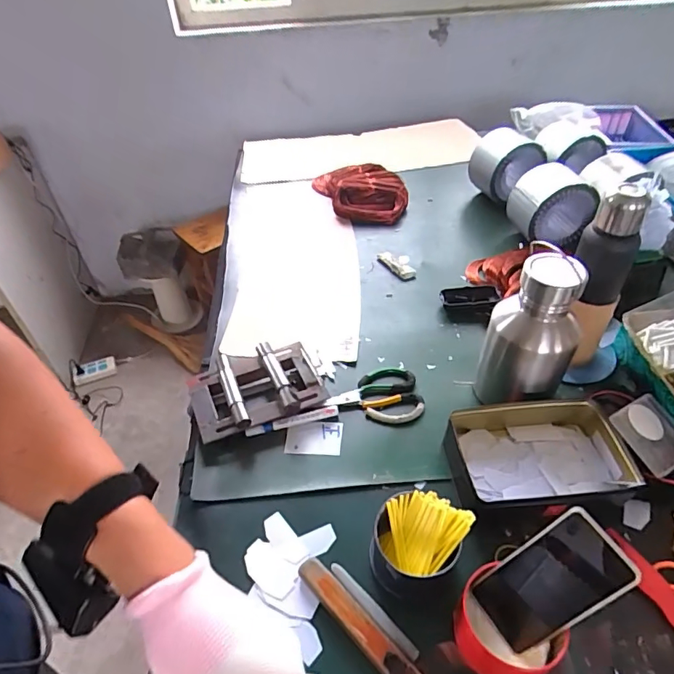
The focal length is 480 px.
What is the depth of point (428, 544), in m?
0.518
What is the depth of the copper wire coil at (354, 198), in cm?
122.8
